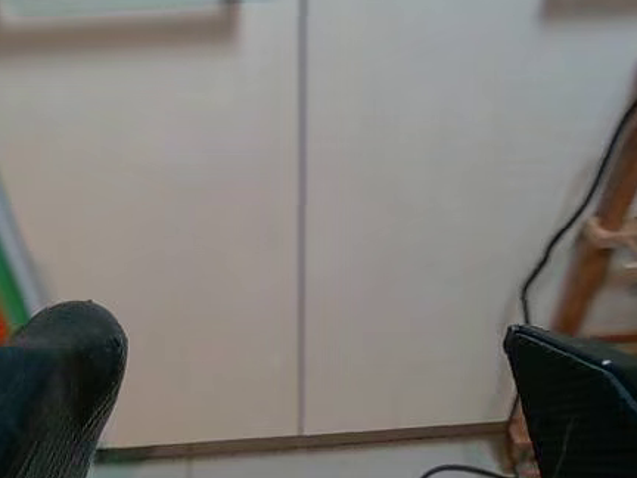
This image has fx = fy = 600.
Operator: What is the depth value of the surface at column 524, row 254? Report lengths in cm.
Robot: approximately 63.9 centimeters
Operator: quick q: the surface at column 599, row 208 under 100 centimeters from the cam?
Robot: yep
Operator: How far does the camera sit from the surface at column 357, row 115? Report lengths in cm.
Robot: approximately 52.0 centimeters
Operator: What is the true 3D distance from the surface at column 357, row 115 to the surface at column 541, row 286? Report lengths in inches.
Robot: approximately 11.9 inches
